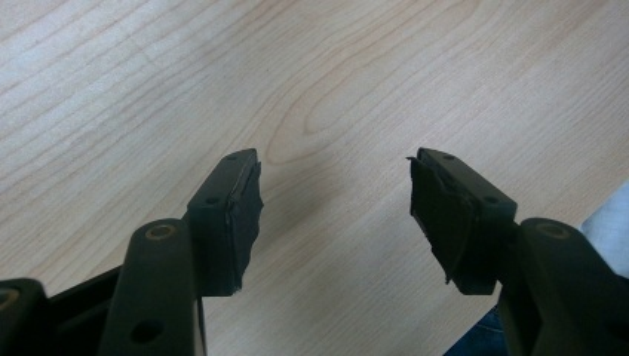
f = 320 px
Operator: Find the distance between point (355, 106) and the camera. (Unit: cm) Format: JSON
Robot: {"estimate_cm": 14.8}
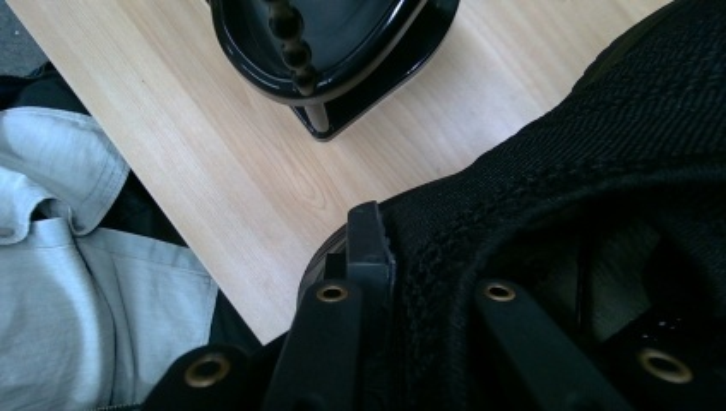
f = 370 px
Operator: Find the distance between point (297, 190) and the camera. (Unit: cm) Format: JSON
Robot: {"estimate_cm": 34.4}
